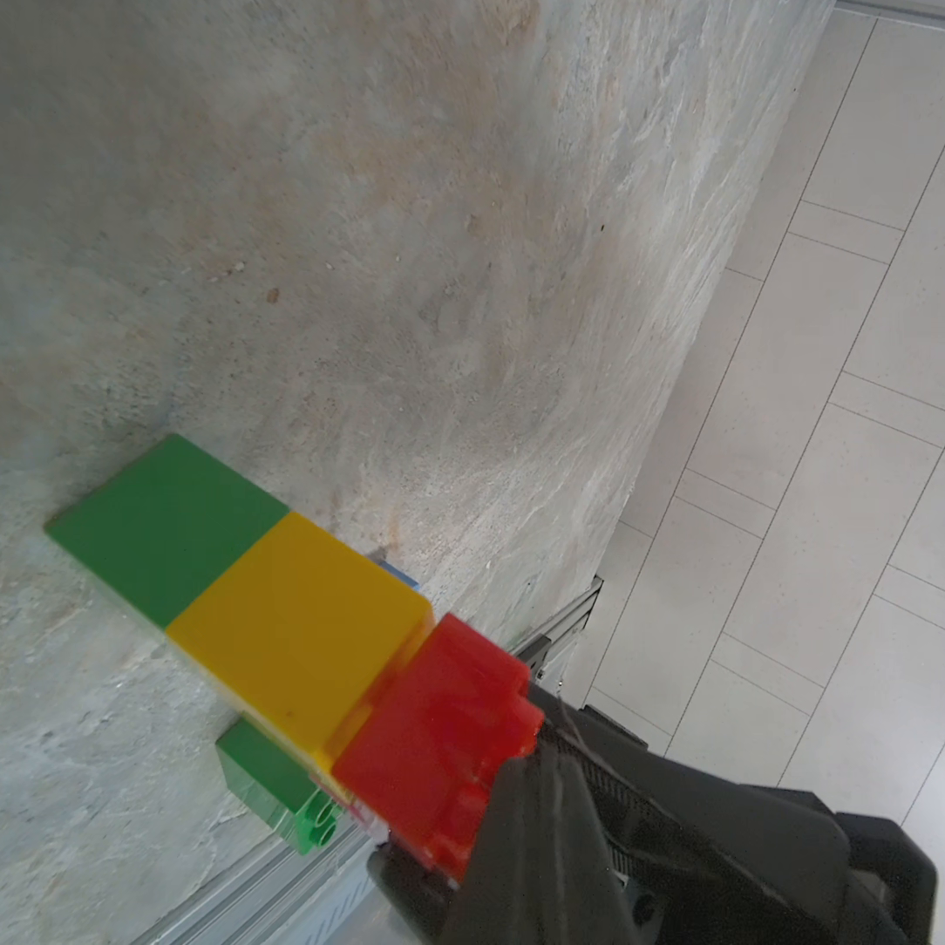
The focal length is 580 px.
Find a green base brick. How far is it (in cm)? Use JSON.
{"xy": [268, 779], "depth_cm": 18.7}
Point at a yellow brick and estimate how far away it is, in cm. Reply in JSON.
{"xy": [303, 627], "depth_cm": 10.8}
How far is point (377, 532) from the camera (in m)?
0.229
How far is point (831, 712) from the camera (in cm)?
69.6
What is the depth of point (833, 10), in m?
0.659
